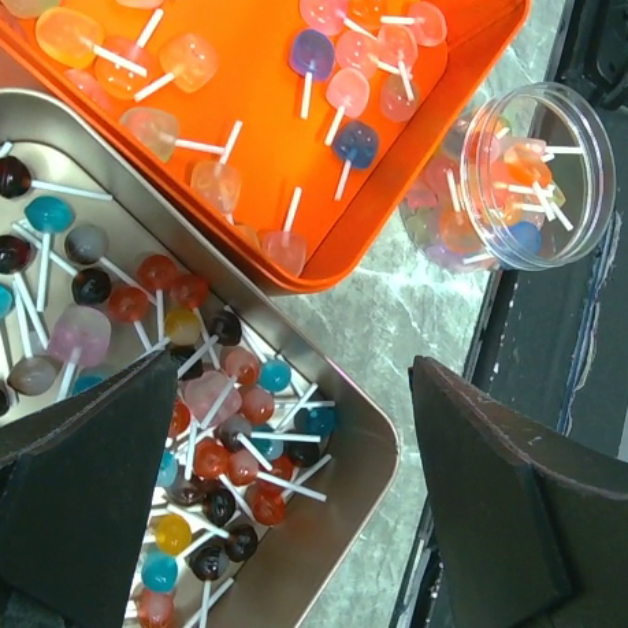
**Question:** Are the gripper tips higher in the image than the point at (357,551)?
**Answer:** yes

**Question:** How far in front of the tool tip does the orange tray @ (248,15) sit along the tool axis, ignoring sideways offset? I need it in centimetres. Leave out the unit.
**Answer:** 16.6

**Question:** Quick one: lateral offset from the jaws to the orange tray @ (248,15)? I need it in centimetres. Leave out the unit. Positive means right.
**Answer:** -2.5

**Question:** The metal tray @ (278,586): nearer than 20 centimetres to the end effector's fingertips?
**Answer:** yes

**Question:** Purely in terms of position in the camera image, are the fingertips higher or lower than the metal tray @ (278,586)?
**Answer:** higher

